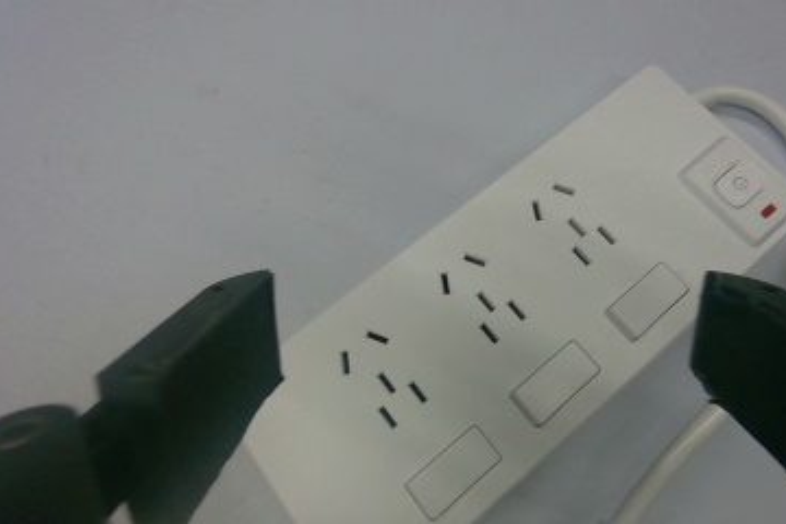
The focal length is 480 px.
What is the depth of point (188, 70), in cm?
23.2
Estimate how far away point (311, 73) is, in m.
0.228
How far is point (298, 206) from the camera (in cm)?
20.8
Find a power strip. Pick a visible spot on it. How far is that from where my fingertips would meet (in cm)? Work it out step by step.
Where the fingertips would meet: pixel (477, 289), depth ≈ 11.2 cm
Power strip: pixel (455, 365), depth ≈ 16.1 cm
Ahead = object depth − fingertip depth = 16.1 − 11.2 = 4.9 cm
Right of the fingertips ≈ -0.4 cm
Down from the fingertips ≈ 2.9 cm
Distance = √(ahead² + right² + down²) = √(4.9² + (-0.4)² + 2.9²) = 5.7 cm
